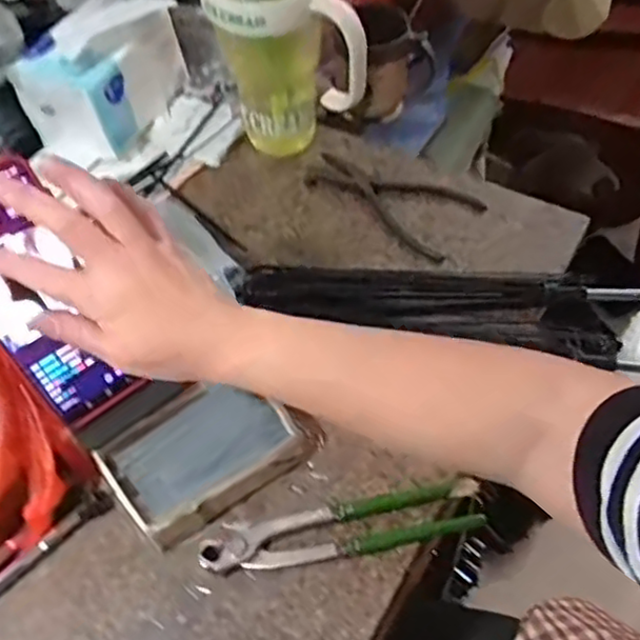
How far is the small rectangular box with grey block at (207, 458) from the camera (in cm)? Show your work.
Edge pixels: (138, 529), (307, 418)
True span: about 14.7 cm
Apparent span = sqrt((307 - 138)^2 + (529 - 418)^2) = 202 px
Focal length: about 690 px
Depth = focal length * true span / apparent span = 690 * 14.7 / 202 = 50.2 cm
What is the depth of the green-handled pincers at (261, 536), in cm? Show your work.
Edge pixels: (199, 553), (477, 493)
True span: about 20.3 cm
Apparent span = sqrt((477 - 199)^2 + (553 - 493)^2) = 284 px
Depth = focal length * true span / apparent span = 690 * 20.3 / 284 = 49.3 cm
